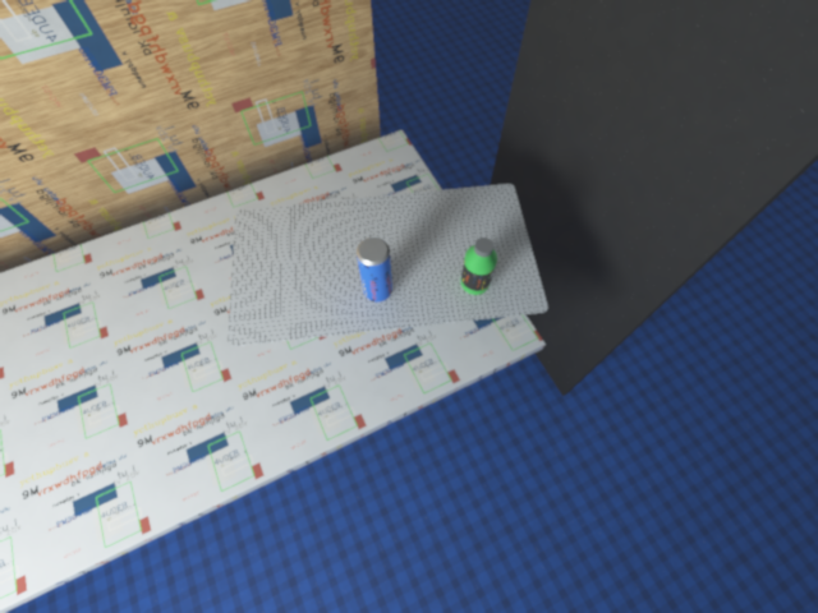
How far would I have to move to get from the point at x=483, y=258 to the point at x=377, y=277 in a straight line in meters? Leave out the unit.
0.177
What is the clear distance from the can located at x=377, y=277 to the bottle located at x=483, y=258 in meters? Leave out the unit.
0.126
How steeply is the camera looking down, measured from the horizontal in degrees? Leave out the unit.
63
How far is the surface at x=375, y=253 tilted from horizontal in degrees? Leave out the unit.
1
